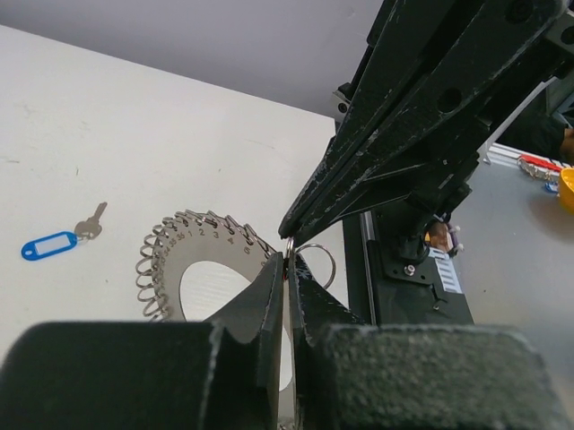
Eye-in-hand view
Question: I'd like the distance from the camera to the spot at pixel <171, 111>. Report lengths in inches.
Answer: 21.5 in

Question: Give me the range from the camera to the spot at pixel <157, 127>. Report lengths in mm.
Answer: 512 mm

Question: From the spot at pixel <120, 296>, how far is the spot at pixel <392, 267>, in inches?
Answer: 12.5 in

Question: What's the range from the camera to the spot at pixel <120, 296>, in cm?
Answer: 33.9 cm

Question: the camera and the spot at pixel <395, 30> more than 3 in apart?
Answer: yes

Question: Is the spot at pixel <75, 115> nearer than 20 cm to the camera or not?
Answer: no

